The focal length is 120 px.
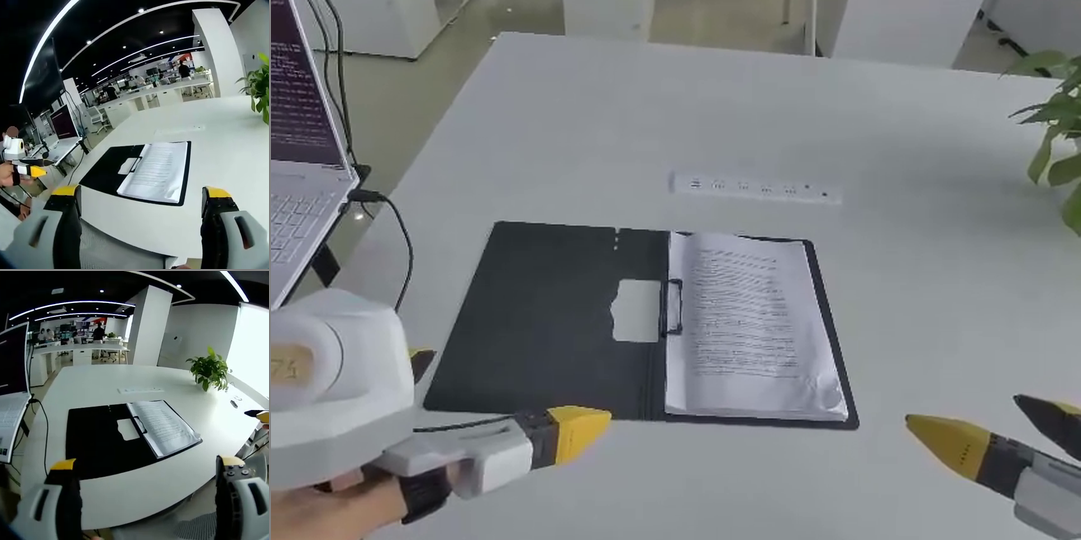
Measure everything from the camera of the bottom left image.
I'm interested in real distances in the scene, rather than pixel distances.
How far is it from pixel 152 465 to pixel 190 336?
132.84 inches

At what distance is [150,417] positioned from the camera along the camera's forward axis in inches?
19.06

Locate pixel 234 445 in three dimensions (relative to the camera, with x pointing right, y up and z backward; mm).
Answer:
(462, -193, -385)

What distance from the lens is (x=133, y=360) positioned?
2.908 meters

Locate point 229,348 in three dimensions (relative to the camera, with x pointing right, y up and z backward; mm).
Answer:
(1974, 1230, -1677)

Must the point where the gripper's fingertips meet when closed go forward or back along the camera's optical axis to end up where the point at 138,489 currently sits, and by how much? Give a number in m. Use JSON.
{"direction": "forward", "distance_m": 0.131}

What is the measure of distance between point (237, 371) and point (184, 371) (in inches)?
56.44

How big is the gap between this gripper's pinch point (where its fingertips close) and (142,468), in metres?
0.223

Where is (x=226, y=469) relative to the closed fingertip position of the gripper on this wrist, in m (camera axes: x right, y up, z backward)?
(0.059, 0.005, 0.050)

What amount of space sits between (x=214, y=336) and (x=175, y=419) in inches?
108.51

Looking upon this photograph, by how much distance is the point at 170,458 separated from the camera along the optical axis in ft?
1.115

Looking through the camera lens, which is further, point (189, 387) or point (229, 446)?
point (189, 387)

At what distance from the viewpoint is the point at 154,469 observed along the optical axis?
303 mm

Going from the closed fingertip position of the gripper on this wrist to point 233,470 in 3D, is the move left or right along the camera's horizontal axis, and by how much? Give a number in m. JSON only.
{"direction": "right", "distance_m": 0.062}

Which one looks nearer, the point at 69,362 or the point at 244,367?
the point at 244,367

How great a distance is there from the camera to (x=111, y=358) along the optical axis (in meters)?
4.264

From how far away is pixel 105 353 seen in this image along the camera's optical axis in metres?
4.244

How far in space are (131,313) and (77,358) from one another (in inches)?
213.32

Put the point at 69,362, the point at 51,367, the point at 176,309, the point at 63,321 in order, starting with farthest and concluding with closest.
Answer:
the point at 63,321
the point at 69,362
the point at 176,309
the point at 51,367

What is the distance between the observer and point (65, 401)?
517mm

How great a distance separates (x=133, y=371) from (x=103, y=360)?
3.556 meters

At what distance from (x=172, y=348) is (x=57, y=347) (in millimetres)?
3206

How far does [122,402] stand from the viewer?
578 millimetres

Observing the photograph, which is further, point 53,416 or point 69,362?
point 69,362

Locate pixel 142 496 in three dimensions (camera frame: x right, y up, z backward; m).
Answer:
(0.012, -0.227, -0.230)

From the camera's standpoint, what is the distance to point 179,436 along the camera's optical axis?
40.3 centimetres

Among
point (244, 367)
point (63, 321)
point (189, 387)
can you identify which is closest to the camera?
point (189, 387)
